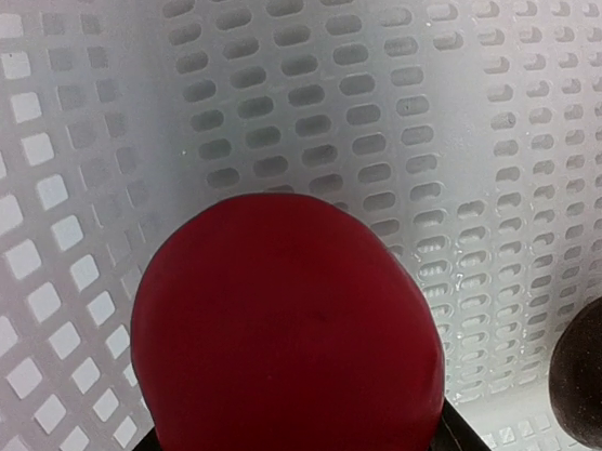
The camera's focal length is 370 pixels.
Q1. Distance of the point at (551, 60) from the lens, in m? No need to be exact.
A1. 0.10 m.

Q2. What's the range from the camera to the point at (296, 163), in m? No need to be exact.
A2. 0.12 m.

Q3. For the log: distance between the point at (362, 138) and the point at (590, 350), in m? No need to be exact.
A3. 0.11 m.

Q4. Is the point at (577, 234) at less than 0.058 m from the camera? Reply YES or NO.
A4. NO.

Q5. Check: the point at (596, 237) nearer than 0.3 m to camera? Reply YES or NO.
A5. YES.

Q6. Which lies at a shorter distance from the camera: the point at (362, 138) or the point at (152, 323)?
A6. The point at (152, 323).

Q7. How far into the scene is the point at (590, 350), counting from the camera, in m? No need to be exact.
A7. 0.10 m.

